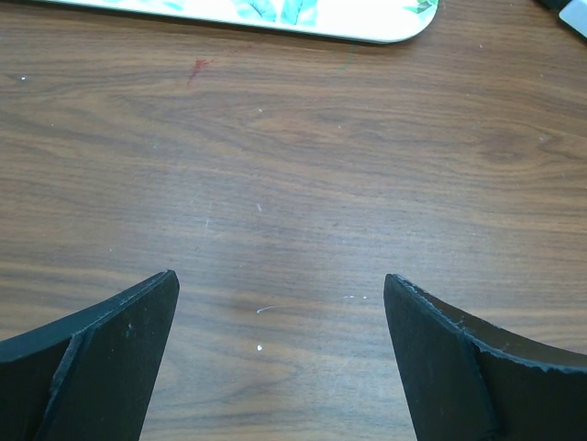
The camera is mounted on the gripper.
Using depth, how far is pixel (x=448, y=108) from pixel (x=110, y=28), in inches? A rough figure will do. 11
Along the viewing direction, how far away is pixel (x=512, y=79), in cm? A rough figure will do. 30
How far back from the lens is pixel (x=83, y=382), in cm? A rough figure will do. 8
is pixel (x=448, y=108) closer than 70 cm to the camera Yep.
